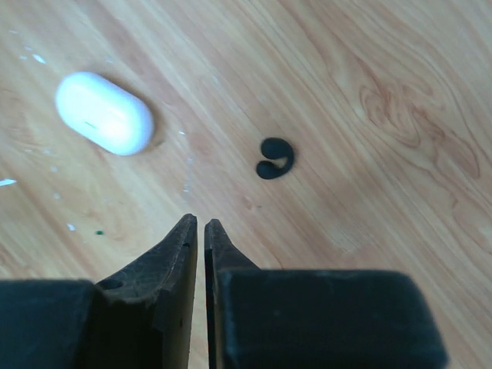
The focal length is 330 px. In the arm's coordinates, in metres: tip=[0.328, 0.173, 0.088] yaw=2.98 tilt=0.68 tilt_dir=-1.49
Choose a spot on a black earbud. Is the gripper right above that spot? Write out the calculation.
Black earbud: pixel (277, 149)
Going straight down, the gripper lands at: (227, 185)
Gap right in the picture ~ 0.032 m
Gap up in the picture ~ 0.027 m
Picture right, in the arm's axes = (cos(yaw), sin(yaw)) = (cos(2.98), sin(2.98)) = (-0.987, 0.161)
Picture up, in the arm's axes = (-sin(yaw), cos(yaw)) = (-0.161, -0.987)
Move = gap right * picture right + gap up * picture up = 0.032 * (-0.987, 0.161) + 0.027 * (-0.161, -0.987) = (-0.036, -0.021) m
New position = tip + move = (0.328, 0.173) + (-0.036, -0.021) = (0.292, 0.152) m
Length of the move = sqrt((-0.036)**2 + (-0.021)**2) = 0.042 m
Lined up (within 0.02 m)? 0.042 >= 0.02, so no
